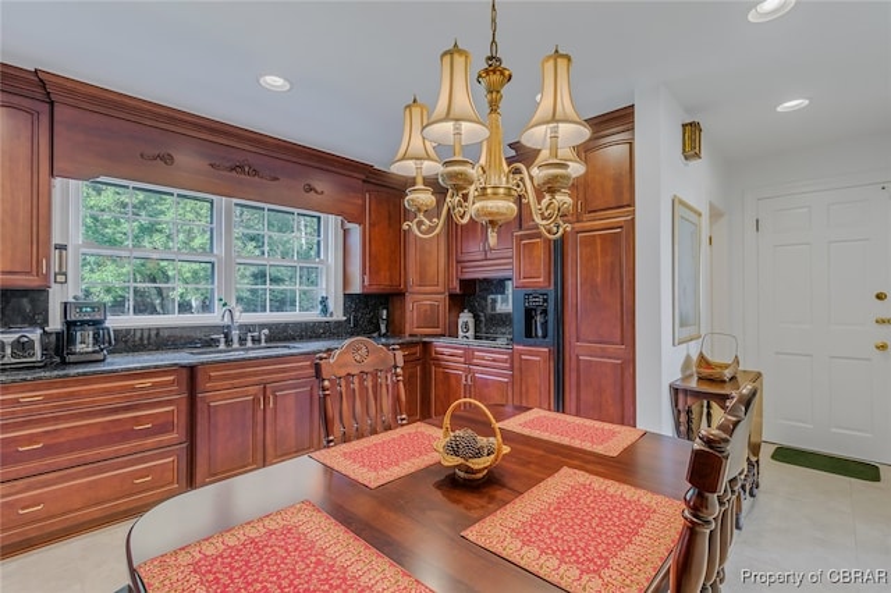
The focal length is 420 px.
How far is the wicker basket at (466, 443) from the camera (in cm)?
117.7
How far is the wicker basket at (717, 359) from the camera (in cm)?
275.6
